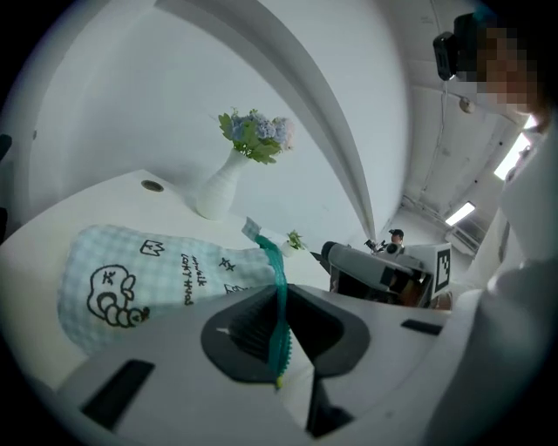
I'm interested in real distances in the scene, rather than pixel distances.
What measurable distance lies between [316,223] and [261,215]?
590 mm

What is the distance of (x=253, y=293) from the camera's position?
0.282ft

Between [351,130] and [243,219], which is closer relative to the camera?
[243,219]

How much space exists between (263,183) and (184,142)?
414 millimetres

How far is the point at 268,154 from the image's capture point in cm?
33.4

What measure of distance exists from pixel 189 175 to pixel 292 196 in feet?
1.95

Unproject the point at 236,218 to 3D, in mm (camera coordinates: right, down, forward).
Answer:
(-161, -17, 491)

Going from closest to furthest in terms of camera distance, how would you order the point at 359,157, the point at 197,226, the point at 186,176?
1. the point at 197,226
2. the point at 186,176
3. the point at 359,157

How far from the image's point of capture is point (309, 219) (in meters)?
1.08

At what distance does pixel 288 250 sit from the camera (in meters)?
0.45

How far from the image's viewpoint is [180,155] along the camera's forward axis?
1.342 ft

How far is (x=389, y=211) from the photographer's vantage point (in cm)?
215.8

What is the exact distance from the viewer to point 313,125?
0.63 metres

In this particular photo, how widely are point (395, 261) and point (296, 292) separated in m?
0.16

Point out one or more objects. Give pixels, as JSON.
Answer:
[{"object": "pencil pouch", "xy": [158, 273]}]

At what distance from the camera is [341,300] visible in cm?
7.3

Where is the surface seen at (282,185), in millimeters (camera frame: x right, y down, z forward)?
(20, -215, 754)

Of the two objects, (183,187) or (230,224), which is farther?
(183,187)
